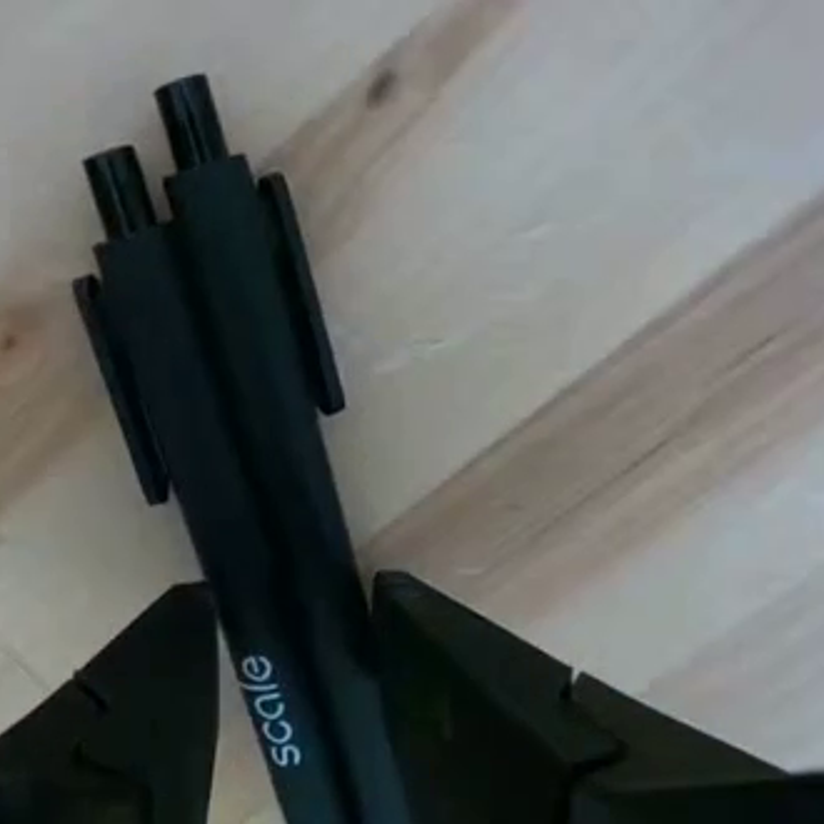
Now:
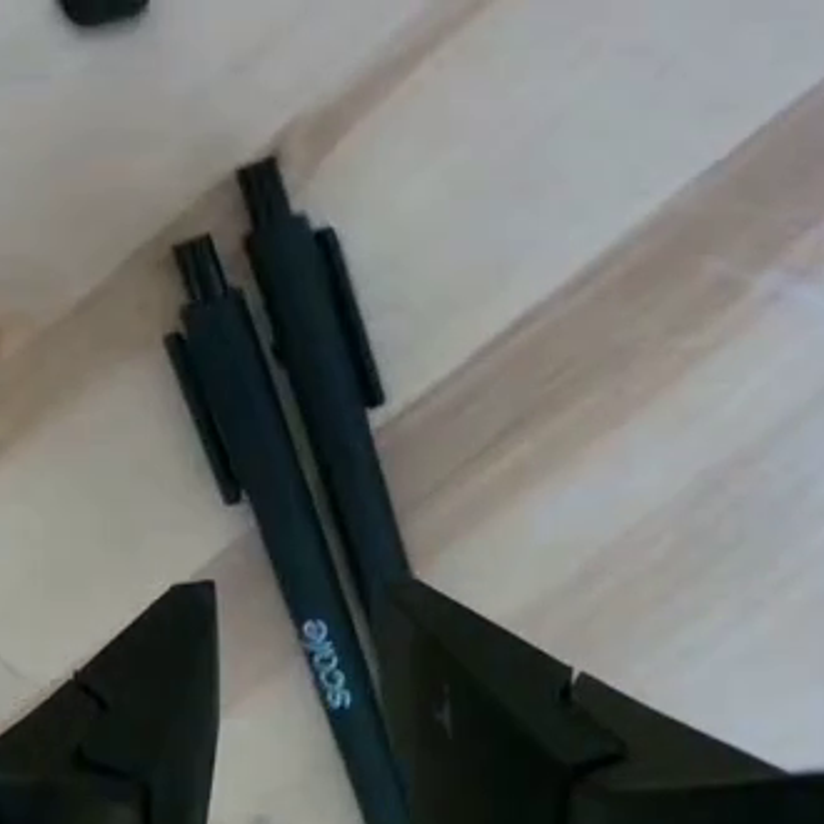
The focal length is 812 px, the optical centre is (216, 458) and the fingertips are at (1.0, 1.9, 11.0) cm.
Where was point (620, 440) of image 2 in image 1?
out of view
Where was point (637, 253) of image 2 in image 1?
out of view
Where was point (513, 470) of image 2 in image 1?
[686, 478]
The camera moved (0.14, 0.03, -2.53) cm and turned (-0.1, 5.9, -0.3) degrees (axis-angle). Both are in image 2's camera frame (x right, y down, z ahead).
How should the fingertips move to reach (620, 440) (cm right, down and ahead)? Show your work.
In image 1: out of view, so can't triangulate
Estimated depth ≈ 14.4 cm
Right of the camera = (x - centre x) * depth / focal length = (620 - 216) * 14.4 / 812 = 7.2 cm
Down from the camera = (y - centre y) * depth / focal length = (440 - 458) * 14.4 / 812 = -0.3 cm
From the fingertips = (right, down, depth) - fingertips = (7.2, -0.3, 14.4) - (1.0, 1.9, 11.0) = (6.2, -2.2, 3.4) cm
Between the fingers? no
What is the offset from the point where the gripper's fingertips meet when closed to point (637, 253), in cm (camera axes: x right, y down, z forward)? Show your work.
In image 1: out of view, so can't triangulate
Estimated depth ≈ 13.3 cm
Right of the camera = (x - centre x) * depth / focal length = (637 - 216) * 13.3 / 812 = 6.9 cm
Down from the camera = (y - centre y) * depth / focal length = (253 - 458) * 13.3 / 812 = -3.4 cm
From the fingertips = (right, down, depth) - fingertips = (6.9, -3.4, 13.3) - (1.0, 1.9, 11.0) = (5.9, -5.3, 2.3) cm
Between the fingers? no
